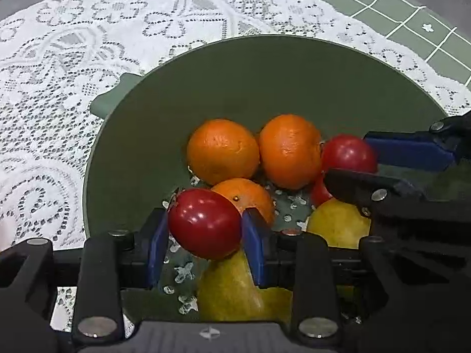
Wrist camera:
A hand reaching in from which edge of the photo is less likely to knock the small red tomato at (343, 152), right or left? left
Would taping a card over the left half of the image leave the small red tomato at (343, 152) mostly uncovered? yes
